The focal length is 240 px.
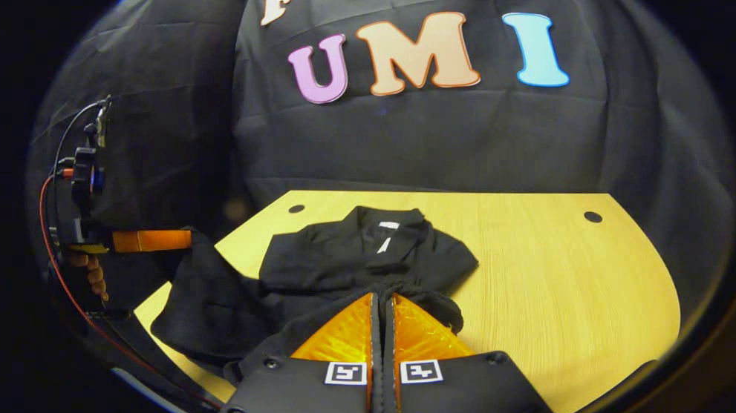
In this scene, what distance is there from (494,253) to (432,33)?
0.731 meters

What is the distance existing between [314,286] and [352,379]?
13.25 inches

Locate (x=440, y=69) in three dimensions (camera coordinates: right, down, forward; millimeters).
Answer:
(215, -478, 616)

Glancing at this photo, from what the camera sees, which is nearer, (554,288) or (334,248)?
(554,288)

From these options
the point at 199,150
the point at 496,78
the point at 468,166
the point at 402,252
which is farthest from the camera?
the point at 199,150

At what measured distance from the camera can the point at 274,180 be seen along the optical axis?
1154 mm

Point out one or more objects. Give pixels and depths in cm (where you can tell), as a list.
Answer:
- garment [350,256]
- table [558,279]: 31.0 cm

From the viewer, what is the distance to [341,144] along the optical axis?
0.906m

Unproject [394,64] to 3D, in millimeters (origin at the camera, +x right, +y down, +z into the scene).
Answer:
(83, -527, 669)

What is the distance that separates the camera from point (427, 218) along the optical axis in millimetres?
581

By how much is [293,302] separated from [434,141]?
65.7 cm

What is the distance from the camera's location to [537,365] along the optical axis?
17.7 cm

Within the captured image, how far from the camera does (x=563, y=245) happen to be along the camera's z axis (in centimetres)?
37.9

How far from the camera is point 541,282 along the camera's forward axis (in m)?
0.318

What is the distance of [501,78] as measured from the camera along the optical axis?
54.4cm

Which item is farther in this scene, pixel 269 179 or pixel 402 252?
pixel 269 179

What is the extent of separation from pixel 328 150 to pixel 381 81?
367mm

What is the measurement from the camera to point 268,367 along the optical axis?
0.062 metres
